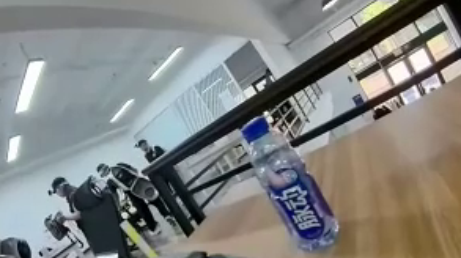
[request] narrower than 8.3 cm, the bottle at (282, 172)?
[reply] yes
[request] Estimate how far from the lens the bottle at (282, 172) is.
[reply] 0.299 m
